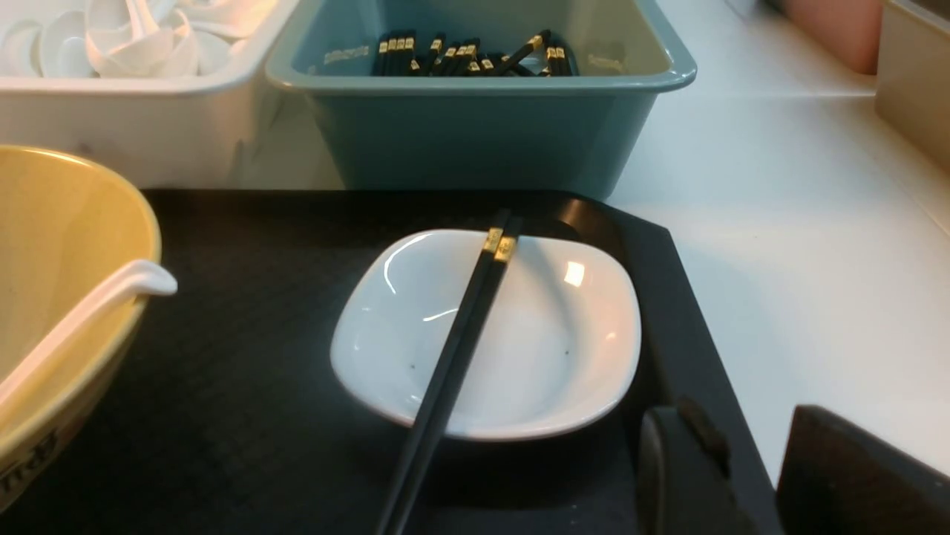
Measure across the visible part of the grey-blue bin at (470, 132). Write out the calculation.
Real size ≈ 17.9 cm
Opposite edges: (307, 99), (654, 99)
Size in the image = 654 - 307 = 347 px
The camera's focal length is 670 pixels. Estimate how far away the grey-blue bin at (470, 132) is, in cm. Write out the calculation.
Distance from the camera = focal length × real size / size in the image = 670 × 17.9 / 347 = 34.6 cm
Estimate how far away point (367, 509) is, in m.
0.248
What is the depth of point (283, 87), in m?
0.341
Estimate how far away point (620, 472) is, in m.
0.258
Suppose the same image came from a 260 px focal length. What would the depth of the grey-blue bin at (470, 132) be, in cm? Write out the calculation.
Distance from the camera = focal length × real size / size in the image = 260 × 17.9 / 347 = 13.4 cm
